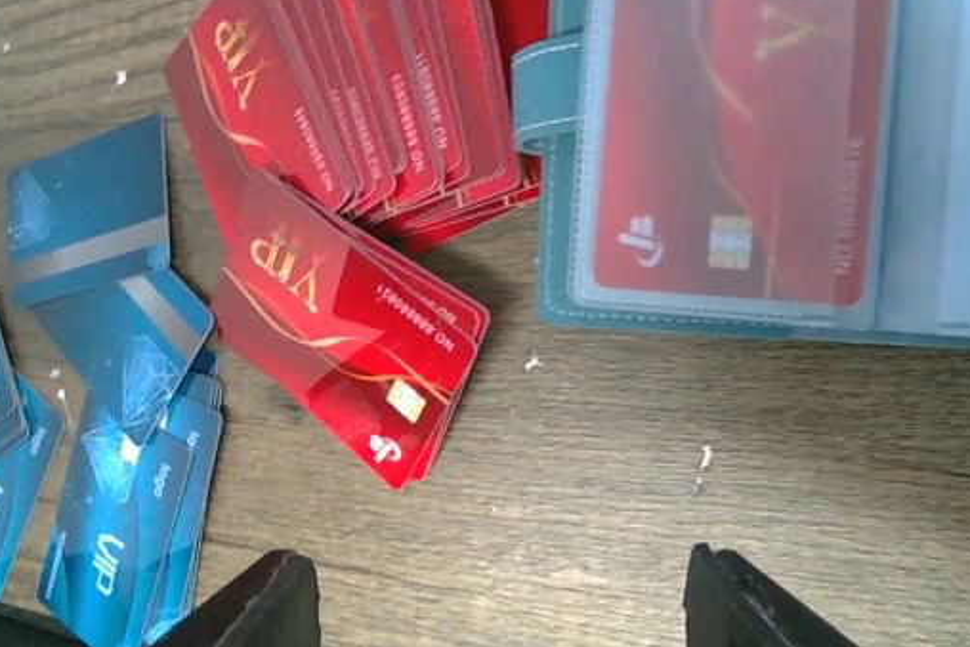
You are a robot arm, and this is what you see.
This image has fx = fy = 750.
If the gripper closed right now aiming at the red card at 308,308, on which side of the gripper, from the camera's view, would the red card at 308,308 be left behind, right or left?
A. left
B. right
A
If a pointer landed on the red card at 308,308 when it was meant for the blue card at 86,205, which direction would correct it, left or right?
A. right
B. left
B
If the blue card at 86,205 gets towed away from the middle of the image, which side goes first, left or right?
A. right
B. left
B
